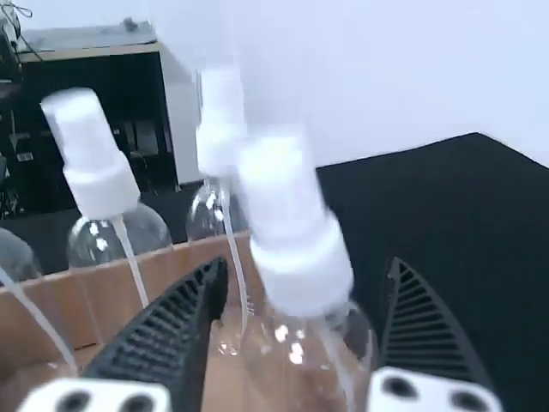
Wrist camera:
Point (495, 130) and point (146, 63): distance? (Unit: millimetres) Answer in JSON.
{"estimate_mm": 1382}

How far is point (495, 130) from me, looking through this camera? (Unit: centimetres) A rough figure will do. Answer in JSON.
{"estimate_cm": 42}

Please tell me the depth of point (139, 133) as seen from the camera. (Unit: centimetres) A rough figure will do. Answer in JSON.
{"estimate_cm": 162}

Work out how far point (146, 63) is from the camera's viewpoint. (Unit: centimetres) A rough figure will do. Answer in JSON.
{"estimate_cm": 149}

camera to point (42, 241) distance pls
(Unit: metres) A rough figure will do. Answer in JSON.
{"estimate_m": 0.31}

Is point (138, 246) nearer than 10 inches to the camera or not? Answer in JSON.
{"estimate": true}

